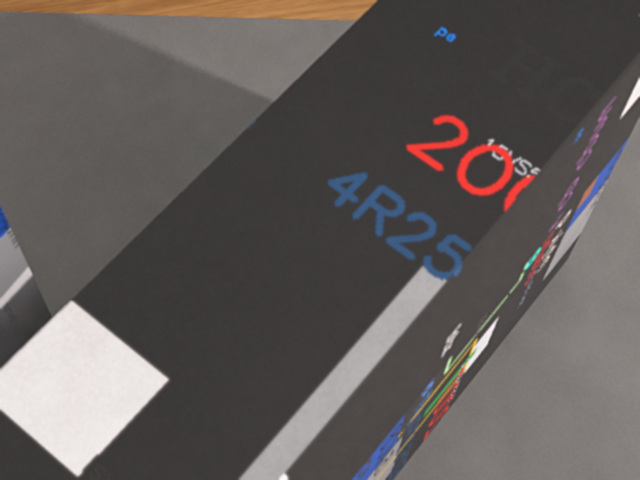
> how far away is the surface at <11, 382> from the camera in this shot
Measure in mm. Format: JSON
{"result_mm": 222}
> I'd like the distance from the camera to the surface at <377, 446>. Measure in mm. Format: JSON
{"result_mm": 297}
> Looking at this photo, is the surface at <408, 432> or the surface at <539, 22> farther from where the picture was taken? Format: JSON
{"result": "surface at <408, 432>"}
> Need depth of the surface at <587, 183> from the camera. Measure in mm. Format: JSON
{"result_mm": 332}
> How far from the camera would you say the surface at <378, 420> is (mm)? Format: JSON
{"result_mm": 270}
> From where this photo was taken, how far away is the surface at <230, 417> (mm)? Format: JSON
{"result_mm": 220}
